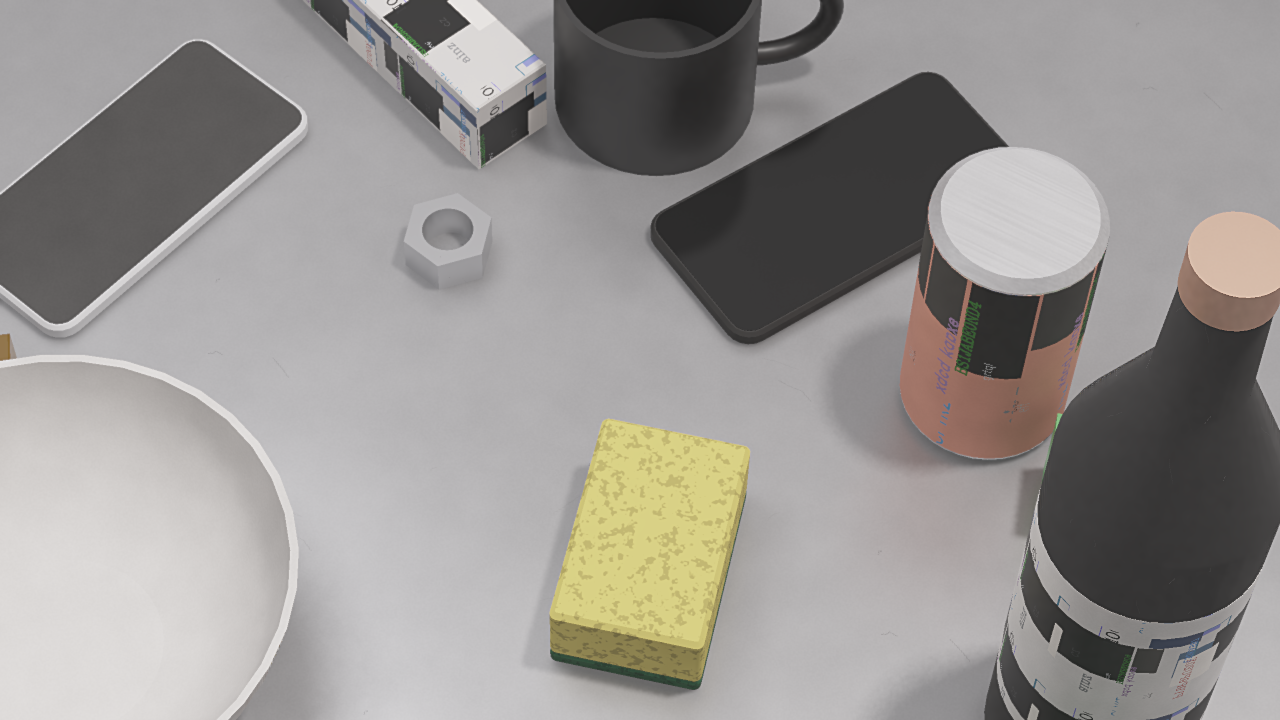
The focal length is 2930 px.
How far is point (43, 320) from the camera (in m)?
1.166
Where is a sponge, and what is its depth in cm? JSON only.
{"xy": [649, 554], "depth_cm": 108.1}
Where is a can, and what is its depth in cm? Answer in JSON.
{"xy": [1001, 300], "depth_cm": 105.2}
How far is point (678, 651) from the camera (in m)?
1.066
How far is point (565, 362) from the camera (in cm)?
116.9
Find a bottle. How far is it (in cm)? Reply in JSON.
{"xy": [1154, 507], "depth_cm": 89.9}
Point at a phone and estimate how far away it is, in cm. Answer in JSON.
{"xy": [821, 208], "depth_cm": 120.2}
